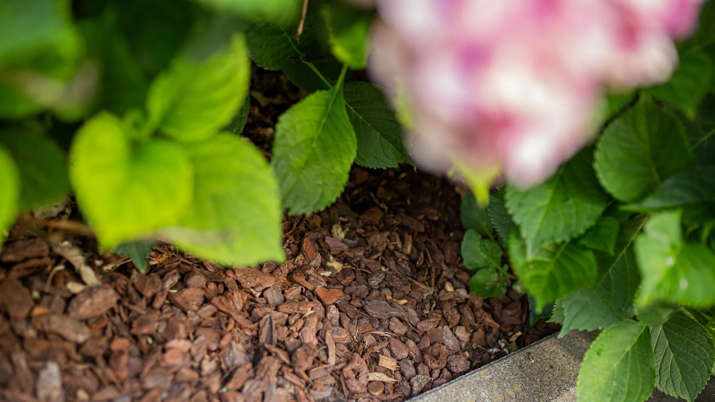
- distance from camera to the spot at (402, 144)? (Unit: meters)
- 0.526 m
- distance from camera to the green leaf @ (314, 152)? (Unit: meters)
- 0.449 m
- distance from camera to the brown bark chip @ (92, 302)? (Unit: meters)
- 0.423 m
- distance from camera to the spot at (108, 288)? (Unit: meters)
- 0.433 m
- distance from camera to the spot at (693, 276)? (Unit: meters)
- 0.391 m
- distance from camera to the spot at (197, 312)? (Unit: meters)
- 0.464 m
